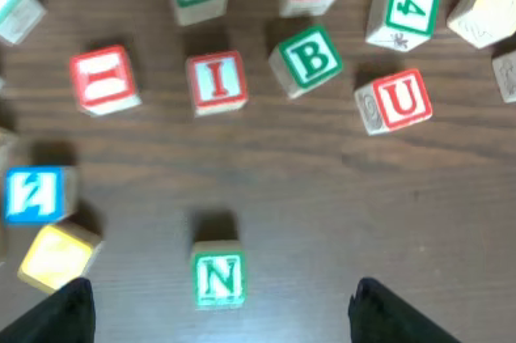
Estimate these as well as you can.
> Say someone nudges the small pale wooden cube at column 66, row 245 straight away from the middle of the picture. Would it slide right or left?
left
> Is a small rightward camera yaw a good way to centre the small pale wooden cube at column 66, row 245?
no
